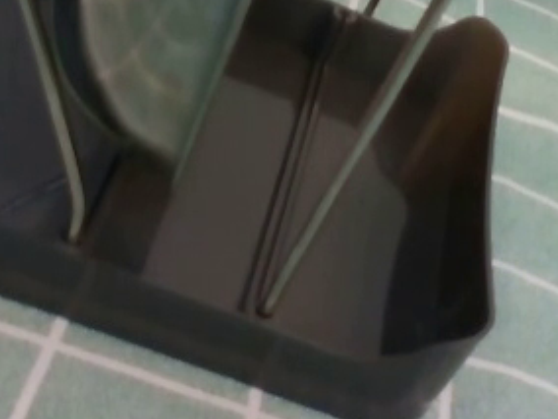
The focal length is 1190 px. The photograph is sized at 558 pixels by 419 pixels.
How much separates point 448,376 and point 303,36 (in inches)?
5.62

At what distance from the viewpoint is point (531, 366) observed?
33.5cm

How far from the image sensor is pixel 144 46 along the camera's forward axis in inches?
8.55

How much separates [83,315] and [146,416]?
0.094 feet

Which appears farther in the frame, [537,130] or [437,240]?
[537,130]

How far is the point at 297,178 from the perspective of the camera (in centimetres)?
35.6

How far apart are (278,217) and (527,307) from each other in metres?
0.079

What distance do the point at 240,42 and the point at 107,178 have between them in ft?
0.276

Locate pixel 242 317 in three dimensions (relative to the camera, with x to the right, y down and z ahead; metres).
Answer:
(-0.008, 0.025, 0.281)

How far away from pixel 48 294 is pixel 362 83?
0.483 ft

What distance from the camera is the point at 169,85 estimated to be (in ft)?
0.733

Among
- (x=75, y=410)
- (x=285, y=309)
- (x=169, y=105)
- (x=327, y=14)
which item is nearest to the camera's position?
(x=169, y=105)

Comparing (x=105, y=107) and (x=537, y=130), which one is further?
(x=537, y=130)

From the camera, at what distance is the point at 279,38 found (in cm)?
39.2

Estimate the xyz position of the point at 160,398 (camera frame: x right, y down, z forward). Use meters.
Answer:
(-0.027, 0.044, 0.285)

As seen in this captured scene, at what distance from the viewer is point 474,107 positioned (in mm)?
367

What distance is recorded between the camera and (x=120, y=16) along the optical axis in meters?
0.214

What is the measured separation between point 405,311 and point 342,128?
0.238 feet

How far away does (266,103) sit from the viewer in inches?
14.72

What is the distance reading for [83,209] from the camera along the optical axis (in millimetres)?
280

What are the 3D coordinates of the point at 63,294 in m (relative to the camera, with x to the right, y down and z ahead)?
(-0.050, 0.020, 0.286)

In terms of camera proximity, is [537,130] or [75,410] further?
[537,130]

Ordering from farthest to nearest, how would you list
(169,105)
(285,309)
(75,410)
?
(285,309), (75,410), (169,105)
